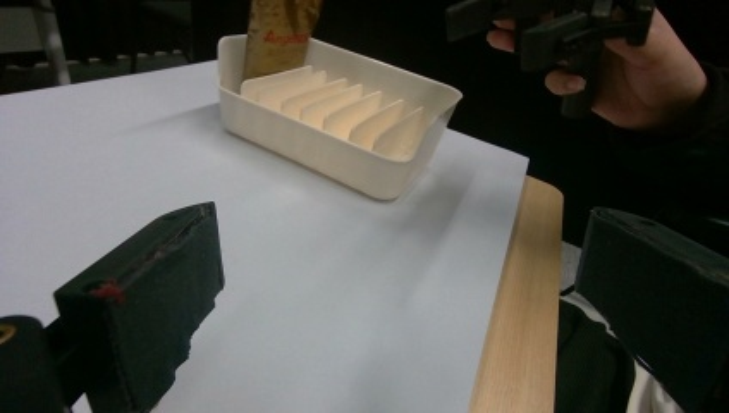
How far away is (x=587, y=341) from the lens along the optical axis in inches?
13.56

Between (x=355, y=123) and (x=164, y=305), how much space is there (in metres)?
0.34

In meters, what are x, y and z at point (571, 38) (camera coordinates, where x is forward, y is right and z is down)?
(0.215, 0.120, -0.098)

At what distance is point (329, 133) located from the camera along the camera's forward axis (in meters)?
0.34

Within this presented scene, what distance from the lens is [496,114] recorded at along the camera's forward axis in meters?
1.00

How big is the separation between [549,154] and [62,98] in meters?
1.03

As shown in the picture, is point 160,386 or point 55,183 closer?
point 160,386

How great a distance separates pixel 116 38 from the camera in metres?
2.06

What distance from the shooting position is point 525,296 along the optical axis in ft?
1.05

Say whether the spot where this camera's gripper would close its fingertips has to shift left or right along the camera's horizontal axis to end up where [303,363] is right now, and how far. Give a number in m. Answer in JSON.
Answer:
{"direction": "left", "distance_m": 0.044}

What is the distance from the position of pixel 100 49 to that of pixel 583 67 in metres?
2.49

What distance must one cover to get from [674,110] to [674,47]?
5.4 centimetres

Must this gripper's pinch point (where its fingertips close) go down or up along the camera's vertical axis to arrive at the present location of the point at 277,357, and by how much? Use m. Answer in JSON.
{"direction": "down", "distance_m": 0.077}

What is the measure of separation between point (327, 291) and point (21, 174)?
0.824 feet

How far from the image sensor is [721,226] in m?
0.34

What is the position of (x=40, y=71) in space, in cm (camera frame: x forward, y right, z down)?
(178.2, -156.0, -65.2)

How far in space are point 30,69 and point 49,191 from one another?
6.961ft

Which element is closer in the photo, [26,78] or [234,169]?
[234,169]

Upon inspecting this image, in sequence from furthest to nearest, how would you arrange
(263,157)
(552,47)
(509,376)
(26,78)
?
(26,78), (263,157), (509,376), (552,47)

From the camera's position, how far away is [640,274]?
0.07 metres

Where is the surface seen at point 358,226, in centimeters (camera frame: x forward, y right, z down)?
(32.3, -0.5, 1.7)

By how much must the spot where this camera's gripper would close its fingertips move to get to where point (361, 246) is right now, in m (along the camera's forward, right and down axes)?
(0.188, -0.012, 0.025)

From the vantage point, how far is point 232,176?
1.124 ft

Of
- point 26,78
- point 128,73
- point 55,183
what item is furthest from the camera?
point 128,73

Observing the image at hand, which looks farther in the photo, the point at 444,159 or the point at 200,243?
the point at 444,159

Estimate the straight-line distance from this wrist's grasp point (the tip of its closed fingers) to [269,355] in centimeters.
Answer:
13.7

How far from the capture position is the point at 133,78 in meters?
0.47
